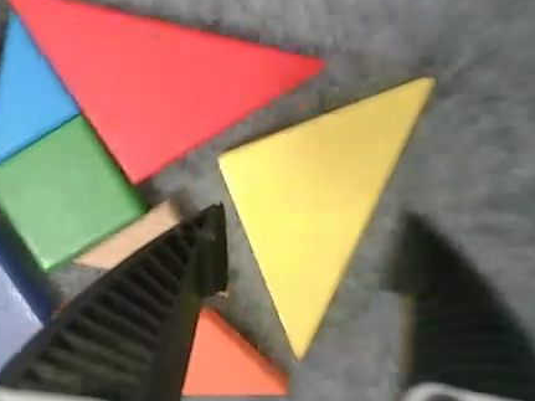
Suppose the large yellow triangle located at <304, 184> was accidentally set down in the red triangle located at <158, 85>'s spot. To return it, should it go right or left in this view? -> Right.
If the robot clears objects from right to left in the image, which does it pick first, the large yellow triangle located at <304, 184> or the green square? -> The large yellow triangle.
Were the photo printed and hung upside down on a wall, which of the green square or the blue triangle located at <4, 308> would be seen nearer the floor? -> The green square.
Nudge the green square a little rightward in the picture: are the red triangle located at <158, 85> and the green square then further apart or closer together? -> Closer together.
